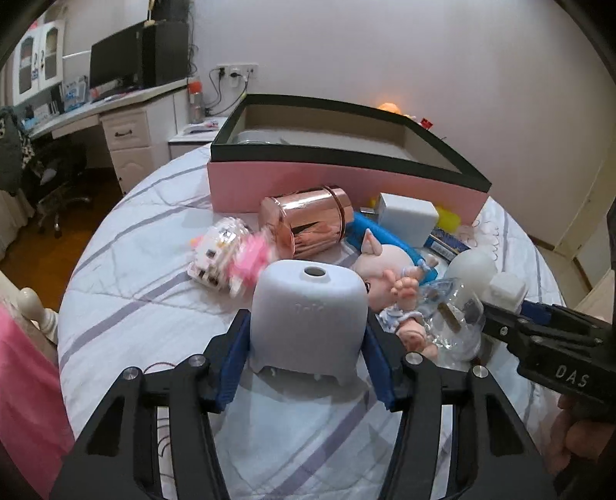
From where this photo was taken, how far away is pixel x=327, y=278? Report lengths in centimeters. approximately 9 cm
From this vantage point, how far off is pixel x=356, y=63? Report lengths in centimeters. approximately 95 cm
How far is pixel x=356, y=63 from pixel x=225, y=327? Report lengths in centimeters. approximately 139 cm
